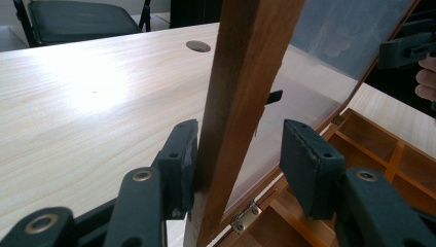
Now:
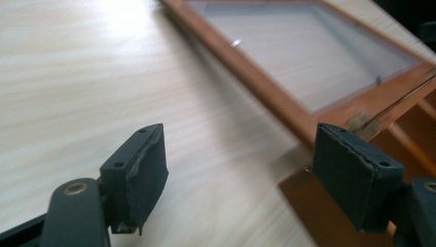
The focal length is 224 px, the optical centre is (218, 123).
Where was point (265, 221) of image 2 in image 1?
out of view
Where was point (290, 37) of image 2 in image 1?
hidden
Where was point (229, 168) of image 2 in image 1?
out of view
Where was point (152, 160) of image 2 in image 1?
on the gripper
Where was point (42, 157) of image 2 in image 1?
out of view
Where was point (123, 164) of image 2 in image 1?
on the gripper
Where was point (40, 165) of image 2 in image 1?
out of view
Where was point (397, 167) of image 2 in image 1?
on the gripper
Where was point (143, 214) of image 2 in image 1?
on the gripper
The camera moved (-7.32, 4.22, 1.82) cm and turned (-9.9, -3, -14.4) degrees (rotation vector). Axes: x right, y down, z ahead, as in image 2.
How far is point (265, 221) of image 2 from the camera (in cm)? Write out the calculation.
Match in image 1: out of view, so can't triangulate
Estimated depth ~ 13.4 cm
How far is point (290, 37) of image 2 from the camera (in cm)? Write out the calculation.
Match in image 1: hidden, so can't triangulate
Estimated depth ~ 26.7 cm
